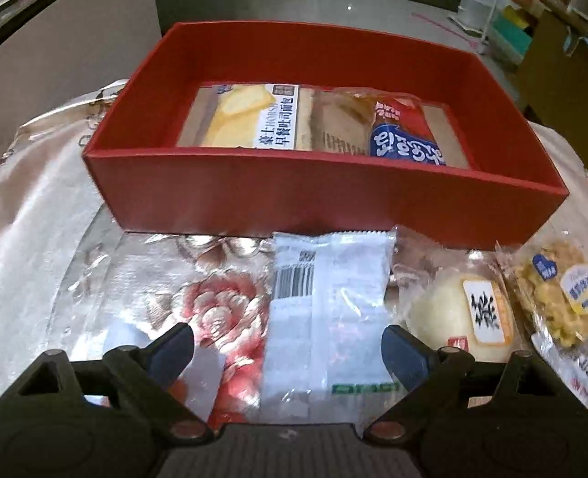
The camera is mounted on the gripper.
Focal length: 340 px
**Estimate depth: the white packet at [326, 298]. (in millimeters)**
159

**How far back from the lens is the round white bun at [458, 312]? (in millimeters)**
143

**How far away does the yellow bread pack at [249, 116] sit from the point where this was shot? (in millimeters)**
240

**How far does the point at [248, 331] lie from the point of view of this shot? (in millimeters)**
177

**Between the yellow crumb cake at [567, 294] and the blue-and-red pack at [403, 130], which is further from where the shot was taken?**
blue-and-red pack

